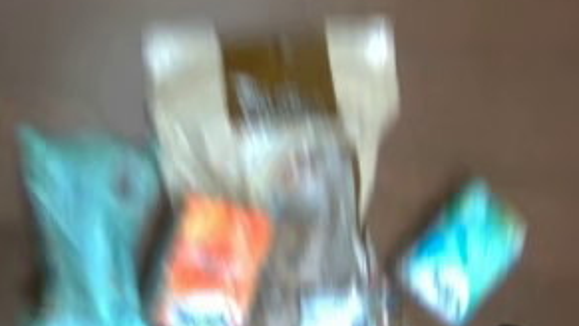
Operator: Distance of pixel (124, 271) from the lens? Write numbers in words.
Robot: fourteen inches
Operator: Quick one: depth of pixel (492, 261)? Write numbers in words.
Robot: seventeen inches
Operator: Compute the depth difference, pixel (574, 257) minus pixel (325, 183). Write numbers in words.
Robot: four inches
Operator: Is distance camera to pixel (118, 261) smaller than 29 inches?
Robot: yes
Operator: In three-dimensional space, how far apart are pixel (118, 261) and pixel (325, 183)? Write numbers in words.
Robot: five inches
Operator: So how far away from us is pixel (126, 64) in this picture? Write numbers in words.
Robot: fifteen inches
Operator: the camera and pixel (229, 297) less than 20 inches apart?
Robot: yes
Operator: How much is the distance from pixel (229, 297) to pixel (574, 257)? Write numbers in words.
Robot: eleven inches
